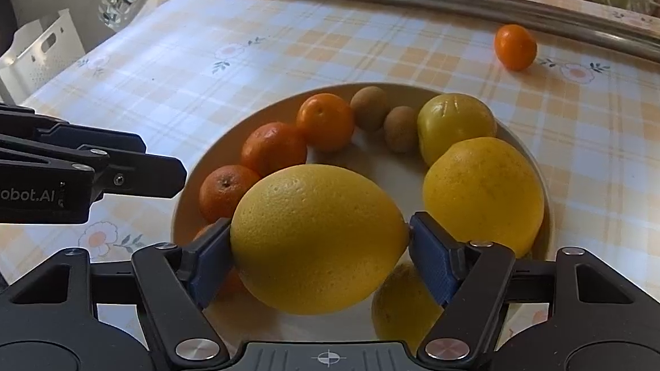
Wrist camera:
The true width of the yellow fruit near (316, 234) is 2.0 inches.
